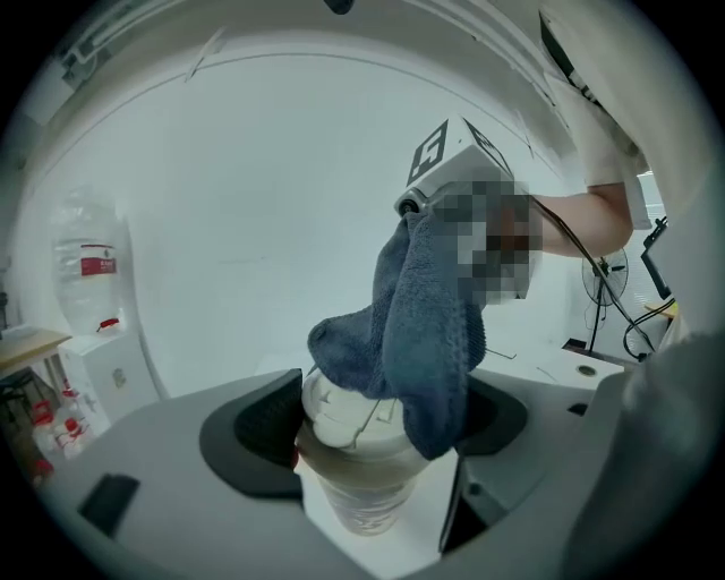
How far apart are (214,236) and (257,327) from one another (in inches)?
13.32

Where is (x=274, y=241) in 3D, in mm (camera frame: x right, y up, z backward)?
(-286, 146, -499)

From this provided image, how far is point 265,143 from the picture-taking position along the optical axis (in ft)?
1.459

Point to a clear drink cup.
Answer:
[359,482]

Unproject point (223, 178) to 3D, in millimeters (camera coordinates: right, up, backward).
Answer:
(-479, 373, -422)

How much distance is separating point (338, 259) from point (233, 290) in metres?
0.360

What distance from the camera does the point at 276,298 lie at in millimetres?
516

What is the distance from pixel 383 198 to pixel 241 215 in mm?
487

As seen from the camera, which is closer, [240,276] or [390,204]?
[240,276]

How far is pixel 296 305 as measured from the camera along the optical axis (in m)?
0.533

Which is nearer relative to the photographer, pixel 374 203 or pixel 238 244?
pixel 238 244

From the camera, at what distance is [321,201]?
522 millimetres

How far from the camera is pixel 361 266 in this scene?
1.885 ft

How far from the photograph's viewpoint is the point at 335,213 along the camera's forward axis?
1.764 ft

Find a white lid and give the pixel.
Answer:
(337, 417)

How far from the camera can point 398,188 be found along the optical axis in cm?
58.0

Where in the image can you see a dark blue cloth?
[421, 334]

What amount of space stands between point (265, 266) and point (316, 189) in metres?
0.304

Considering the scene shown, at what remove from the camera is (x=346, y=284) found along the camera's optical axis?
0.566m

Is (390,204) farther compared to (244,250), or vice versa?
(390,204)
